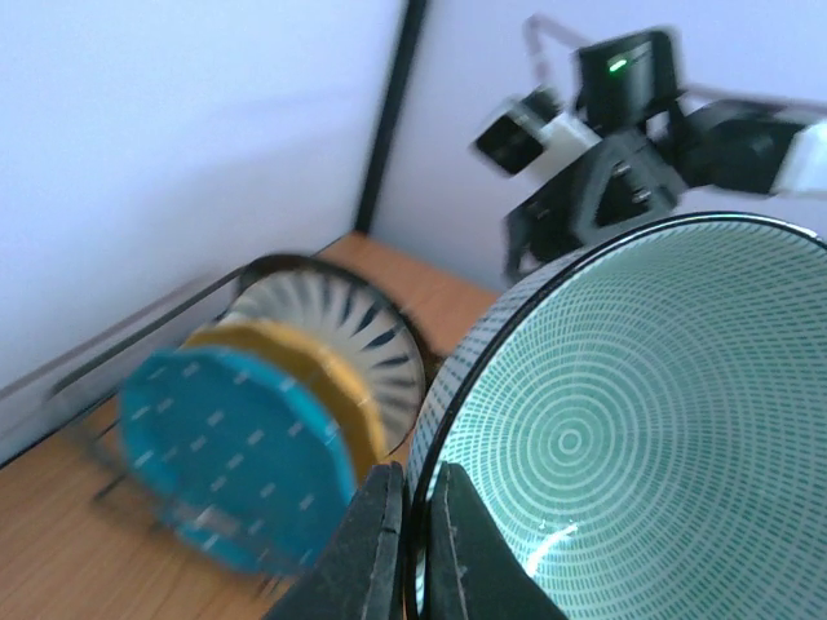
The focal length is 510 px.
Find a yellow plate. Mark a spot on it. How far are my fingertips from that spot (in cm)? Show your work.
Where the fingertips would meet: at (416, 496), depth ≈ 9.5 cm
Yellow plate: at (282, 345), depth ≈ 35.3 cm
Ahead = object depth − fingertip depth = 35.3 − 9.5 = 25.8 cm
Right of the fingertips ≈ -9.0 cm
Down from the fingertips ≈ -1.1 cm
Distance = √(ahead² + right² + down²) = √(25.8² + (-9.0)² + (-1.1)²) = 27.3 cm
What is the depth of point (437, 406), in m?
0.09
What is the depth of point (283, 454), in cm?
34.7
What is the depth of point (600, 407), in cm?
13.7
